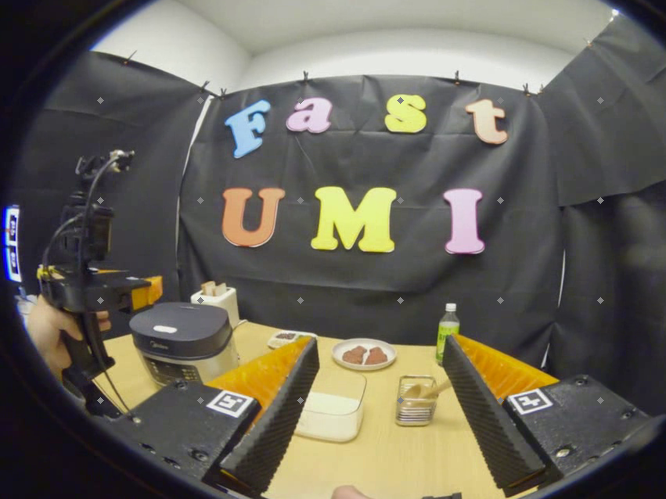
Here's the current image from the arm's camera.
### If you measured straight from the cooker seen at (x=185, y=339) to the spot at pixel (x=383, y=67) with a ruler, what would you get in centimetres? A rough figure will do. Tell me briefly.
About 155 cm apart.

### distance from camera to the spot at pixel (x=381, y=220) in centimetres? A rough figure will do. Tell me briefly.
103 cm, roughly.

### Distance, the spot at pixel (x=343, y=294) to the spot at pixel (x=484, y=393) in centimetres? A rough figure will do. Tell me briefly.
Estimated: 99 cm.

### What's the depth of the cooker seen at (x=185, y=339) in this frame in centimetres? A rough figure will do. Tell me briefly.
37 cm from the camera.

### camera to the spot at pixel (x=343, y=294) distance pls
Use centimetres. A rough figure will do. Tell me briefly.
105 cm from the camera.

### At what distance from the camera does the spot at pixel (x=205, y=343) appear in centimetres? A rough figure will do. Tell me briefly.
39 cm or so.

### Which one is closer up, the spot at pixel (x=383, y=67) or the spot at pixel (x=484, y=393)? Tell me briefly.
The closer one is the spot at pixel (x=484, y=393).

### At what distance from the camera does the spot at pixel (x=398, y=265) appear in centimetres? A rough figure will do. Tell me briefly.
Somewhere near 101 cm.

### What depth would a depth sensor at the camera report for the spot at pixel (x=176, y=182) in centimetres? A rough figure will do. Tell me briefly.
107 cm, roughly.

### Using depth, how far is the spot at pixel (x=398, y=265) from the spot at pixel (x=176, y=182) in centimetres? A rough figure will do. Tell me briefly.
Just about 119 cm.

